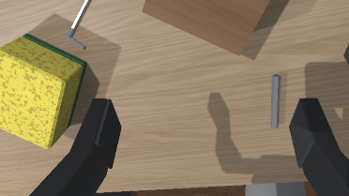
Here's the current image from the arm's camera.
From the hand's current position, the driver bit at <275, 100> is to the right.
Moving straight along its axis, the tool tip reaches the level of the driver bit at <275, 100> after 7 cm.
The left-right offset of the hex key at <76, 23> with respect to the end effector is 11 cm left.
In the pointing direction, the distance still to close between the jaws and the hex key at <76, 23> is 12 cm.
